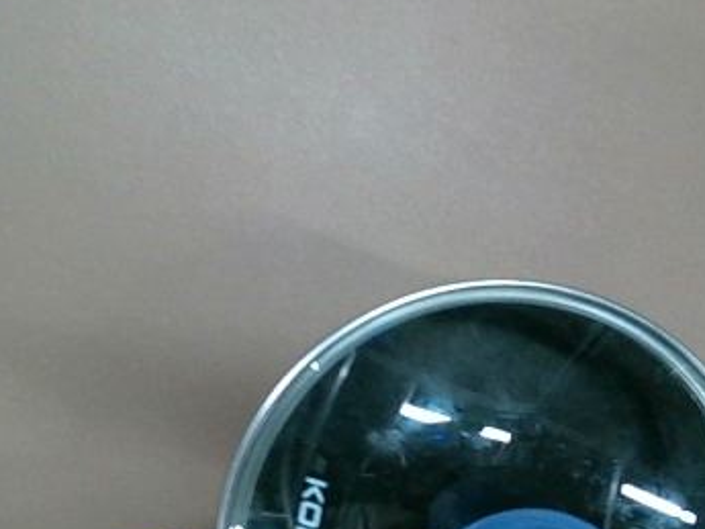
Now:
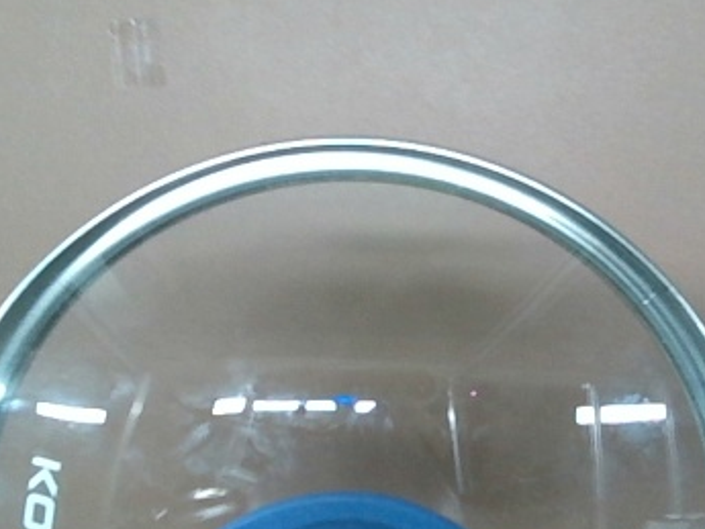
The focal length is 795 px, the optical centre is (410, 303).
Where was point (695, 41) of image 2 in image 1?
out of view
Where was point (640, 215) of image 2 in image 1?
[223, 92]
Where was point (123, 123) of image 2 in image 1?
out of view
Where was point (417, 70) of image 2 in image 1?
out of view
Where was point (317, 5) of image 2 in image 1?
out of view
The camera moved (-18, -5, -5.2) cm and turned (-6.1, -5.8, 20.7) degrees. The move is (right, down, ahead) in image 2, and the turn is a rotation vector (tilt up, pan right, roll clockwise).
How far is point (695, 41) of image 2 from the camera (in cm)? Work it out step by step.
In image 1: out of view, so can't triangulate
Estimated depth ~ 35.0 cm
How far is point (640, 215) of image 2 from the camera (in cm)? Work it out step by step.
In image 1: (223, 92)
Lens distortion: small
With the camera's turn undone = (223, 92) rotated by (6.1, 5.8, -20.7) degrees = (223, 73)
Disparity in x = 223 - 640 = -417 px
Pixels from centre = 223 - 410 = -187 px
Depth = (focal length * move right - pixels from centre * move ahead) / disparity = (795 * (-18) - (-187) * (-5.2)) / (-417) = (-14310 - 972.4) / (-417) = -15282.4 / (-417) = 36.6 cm
